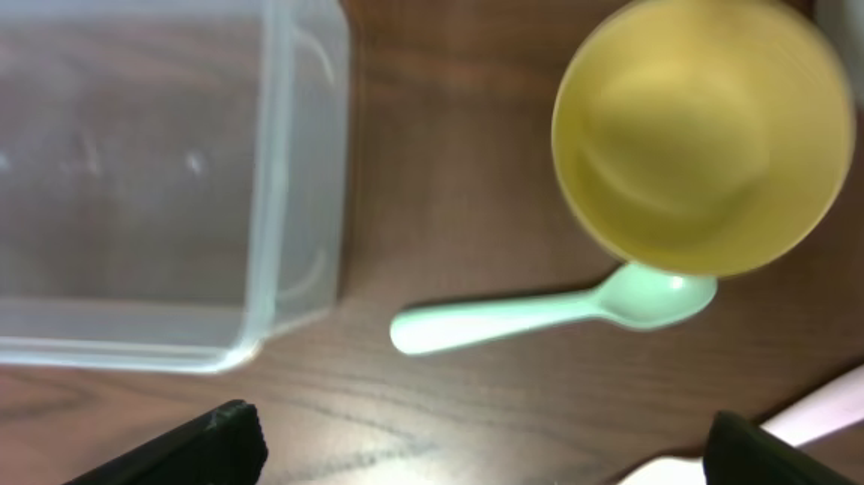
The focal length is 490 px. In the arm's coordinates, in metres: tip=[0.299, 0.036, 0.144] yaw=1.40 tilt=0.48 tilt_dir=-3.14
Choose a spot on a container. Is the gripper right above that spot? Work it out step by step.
Container: pixel (175, 96)
Spot straight below the gripper: (504, 349)
Gap right in the picture ≈ -0.184 m
Gap up in the picture ≈ 0.136 m
Picture right, in the arm's axes = (cos(yaw), sin(yaw)) = (cos(1.40), sin(1.40)) = (0.170, 0.985)
Picture up, in the arm's axes = (-sin(yaw), cos(yaw)) = (-0.985, 0.170)
Move = gap right * picture right + gap up * picture up = -0.184 * (0.170, 0.985) + 0.136 * (-0.985, 0.170) = (-0.165, -0.158) m
Target = tip + move = (0.299, 0.036) + (-0.165, -0.158) = (0.134, -0.122) m
Length of the move = sqrt((-0.165)^2 + (-0.158)^2) = 0.228 m
Lined up (within 0.02 m)? 0.228 >= 0.02, so no
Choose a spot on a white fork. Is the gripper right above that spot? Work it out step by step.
White fork: pixel (666, 482)
Spot straight below the gripper: (504, 349)
Gap right in the picture ≈ 0.080 m
Gap up in the picture ≈ -0.063 m
Picture right, in the arm's axes = (cos(yaw), sin(yaw)) = (cos(1.40), sin(1.40)) = (0.170, 0.985)
Picture up, in the arm's axes = (-sin(yaw), cos(yaw)) = (-0.985, 0.170)
Move = gap right * picture right + gap up * picture up = 0.080 * (0.170, 0.985) + (-0.063) * (-0.985, 0.170) = (0.076, 0.068) m
Target = tip + move = (0.299, 0.036) + (0.076, 0.068) = (0.375, 0.104) m
Length of the move = sqrt(0.076^2 + 0.068^2) = 0.102 m
Lined up (within 0.02 m)? 0.102 >= 0.02, so no
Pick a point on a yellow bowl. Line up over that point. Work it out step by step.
Yellow bowl: pixel (702, 129)
Spot straight below the gripper: (504, 349)
Gap right in the picture ≈ 0.098 m
Gap up in the picture ≈ 0.111 m
Picture right, in the arm's axes = (cos(yaw), sin(yaw)) = (cos(1.40), sin(1.40)) = (0.170, 0.985)
Picture up, in the arm's axes = (-sin(yaw), cos(yaw)) = (-0.985, 0.170)
Move = gap right * picture right + gap up * picture up = 0.098 * (0.170, 0.985) + 0.111 * (-0.985, 0.170) = (-0.093, 0.115) m
Target = tip + move = (0.299, 0.036) + (-0.093, 0.115) = (0.206, 0.151) m
Length of the move = sqrt((-0.093)^2 + 0.115^2) = 0.148 m
Lined up to begin with (within 0.02 m)? 0.148 >= 0.02, so no
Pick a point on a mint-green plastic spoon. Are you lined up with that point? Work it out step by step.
Mint-green plastic spoon: pixel (646, 299)
Spot straight below the gripper: (504, 349)
Gap right in the picture ≈ 0.068 m
Gap up in the picture ≈ 0.027 m
Picture right, in the arm's axes = (cos(yaw), sin(yaw)) = (cos(1.40), sin(1.40)) = (0.170, 0.985)
Picture up, in the arm's axes = (-sin(yaw), cos(yaw)) = (-0.985, 0.170)
Move = gap right * picture right + gap up * picture up = 0.068 * (0.170, 0.985) + 0.027 * (-0.985, 0.170) = (-0.015, 0.072) m
Target = tip + move = (0.299, 0.036) + (-0.015, 0.072) = (0.284, 0.108) m
Length of the move = sqrt((-0.015)^2 + 0.072^2) = 0.074 m
Lined up (within 0.02 m)? 0.074 >= 0.02, so no
